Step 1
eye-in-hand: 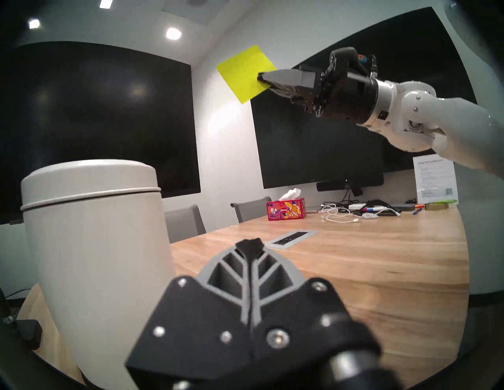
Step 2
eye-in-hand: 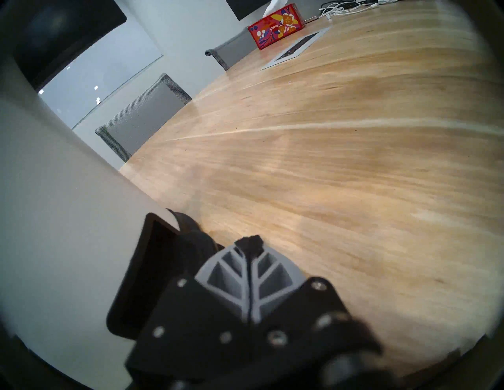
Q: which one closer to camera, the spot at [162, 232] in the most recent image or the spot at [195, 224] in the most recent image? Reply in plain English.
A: The spot at [162, 232] in the most recent image, I think.
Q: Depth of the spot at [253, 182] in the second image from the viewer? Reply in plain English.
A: Roughly 166mm from the viewpoint.
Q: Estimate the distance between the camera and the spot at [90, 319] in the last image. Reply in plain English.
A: Looks like 65mm.
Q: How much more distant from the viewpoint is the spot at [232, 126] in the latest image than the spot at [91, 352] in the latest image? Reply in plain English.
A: By about 226mm.
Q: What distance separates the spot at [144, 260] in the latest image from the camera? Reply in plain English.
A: 96mm from the camera.
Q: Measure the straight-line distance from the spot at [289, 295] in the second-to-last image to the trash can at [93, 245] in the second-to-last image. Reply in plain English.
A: Just about 177mm.
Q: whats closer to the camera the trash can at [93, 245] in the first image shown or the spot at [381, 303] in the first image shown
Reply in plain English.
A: I'd say the trash can at [93, 245] in the first image shown.
